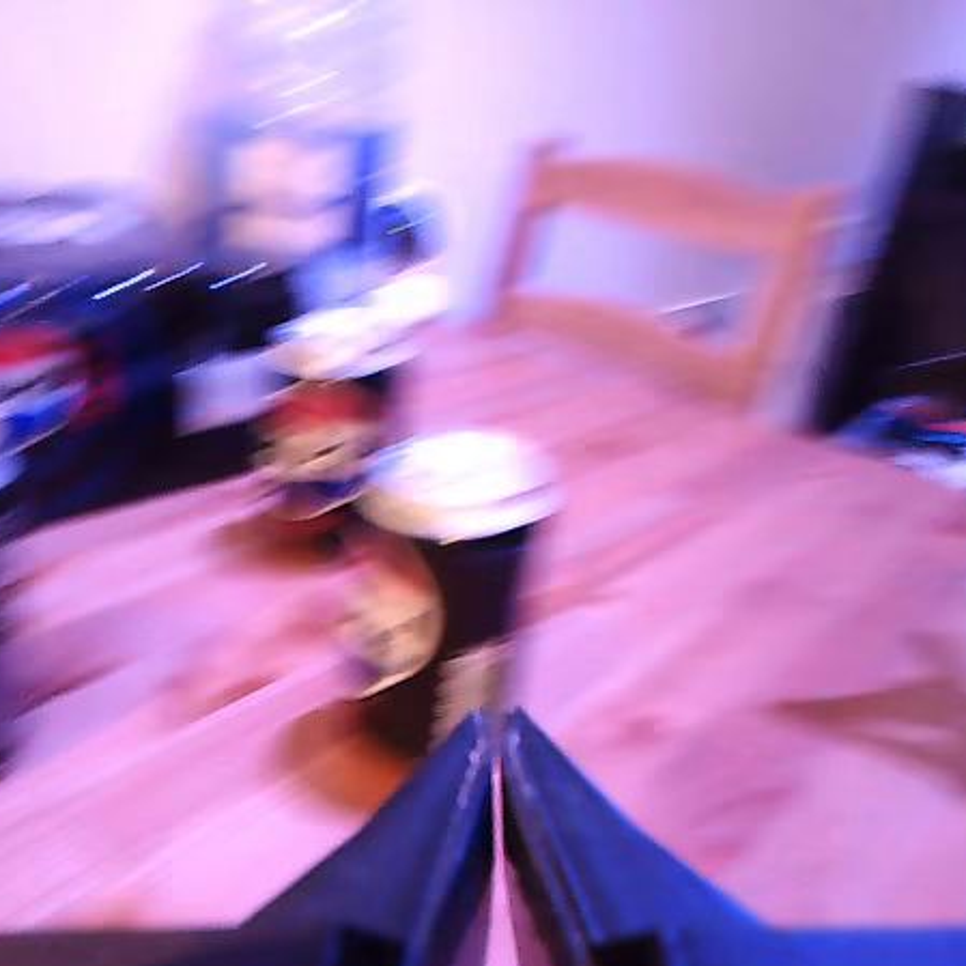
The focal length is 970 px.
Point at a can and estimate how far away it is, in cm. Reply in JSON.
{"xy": [455, 506], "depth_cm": 32.2}
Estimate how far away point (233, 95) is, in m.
0.709
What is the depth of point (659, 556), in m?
0.552
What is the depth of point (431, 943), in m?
0.086
